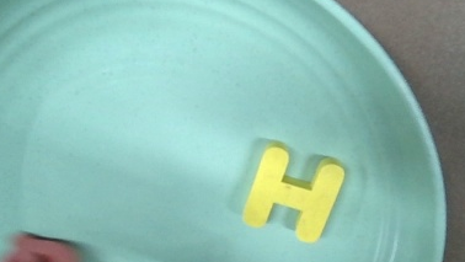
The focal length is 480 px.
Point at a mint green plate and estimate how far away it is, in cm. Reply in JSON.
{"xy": [94, 94], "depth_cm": 17.2}
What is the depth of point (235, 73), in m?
0.164
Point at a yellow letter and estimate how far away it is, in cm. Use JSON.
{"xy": [313, 198], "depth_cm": 16.9}
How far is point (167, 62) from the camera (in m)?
0.165
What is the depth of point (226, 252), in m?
0.189
